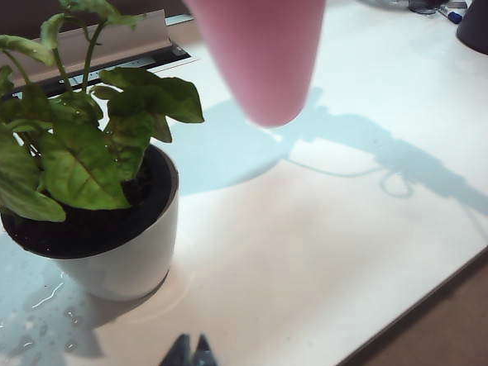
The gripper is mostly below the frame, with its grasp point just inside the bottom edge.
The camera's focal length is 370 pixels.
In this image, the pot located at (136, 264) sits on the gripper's left.
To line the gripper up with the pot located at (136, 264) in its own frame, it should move 7.0 centimeters left and 12.0 centimeters down.
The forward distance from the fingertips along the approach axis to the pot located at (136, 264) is 18.2 centimeters.
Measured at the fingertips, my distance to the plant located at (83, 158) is 15.5 centimeters.
